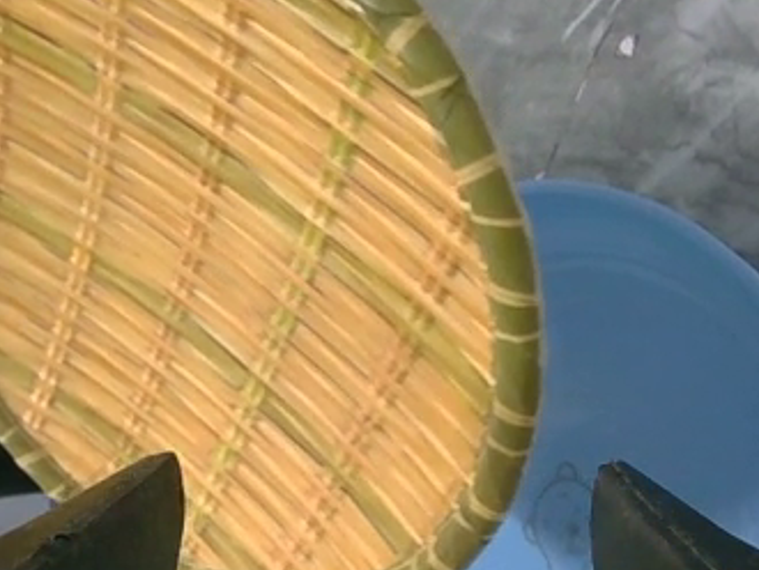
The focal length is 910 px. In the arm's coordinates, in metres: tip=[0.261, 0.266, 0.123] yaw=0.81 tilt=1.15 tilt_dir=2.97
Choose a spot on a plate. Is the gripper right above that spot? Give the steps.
Plate: pixel (688, 375)
Going straight down, the gripper lands at: (504, 464)
Error right in the image: about -0.014 m (measured in the arm's xy plane; from this camera angle, the point appears right of the landing spot)
Error up in the image: about 0.014 m
Image right, in the arm's axes = (cos(yaw), sin(yaw)) = (cos(0.81), sin(0.81)) = (0.689, 0.724)
Image up, in the arm's axes = (-sin(yaw), cos(yaw)) = (-0.724, 0.689)
Move = error right * image right + error up * image up = -0.014 * (0.689, 0.724) + 0.014 * (-0.724, 0.689) = (-0.020, 0.000) m
Goal = tip + move = (0.261, 0.266) + (-0.020, 0.000) = (0.241, 0.266) m
Length of the move = sqrt((-0.020)^2 + 0.000^2) = 0.02000 m
Lined up (within 0.02 m)? 0.02000 >= 0.02, so no
